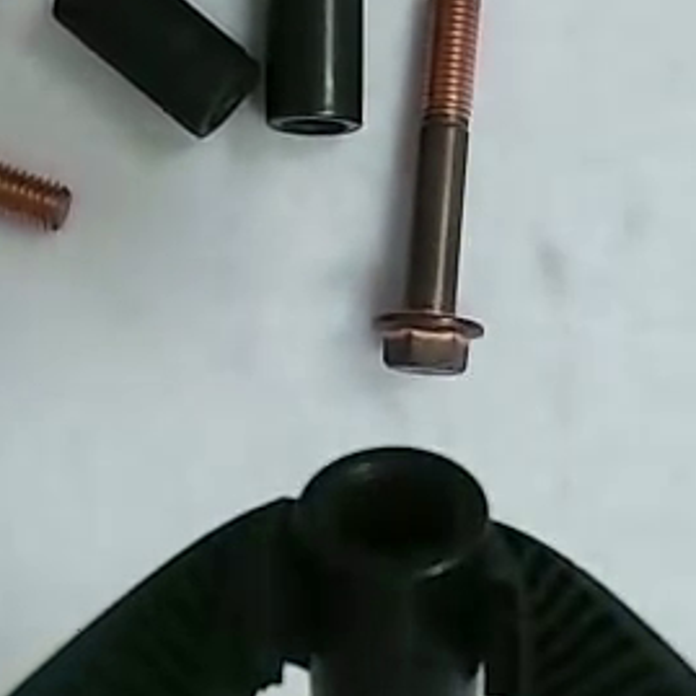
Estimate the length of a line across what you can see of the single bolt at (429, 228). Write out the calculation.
True size ≈ 6.9 cm
Edges: (429, 9), (429, 373)
Size in the image = 373 - 9 = 364 px
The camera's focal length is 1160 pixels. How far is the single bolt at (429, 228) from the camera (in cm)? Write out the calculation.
Distance = focal length × true size / size in the image = 1160 × 6.9 / 364 = 22.0 cm
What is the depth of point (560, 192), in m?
0.22
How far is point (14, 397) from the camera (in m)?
0.22
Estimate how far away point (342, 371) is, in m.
0.22
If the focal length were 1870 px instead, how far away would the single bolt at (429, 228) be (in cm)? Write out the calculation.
Distance = focal length × true size / size in the image = 1870 × 6.9 / 364 = 35.4 cm
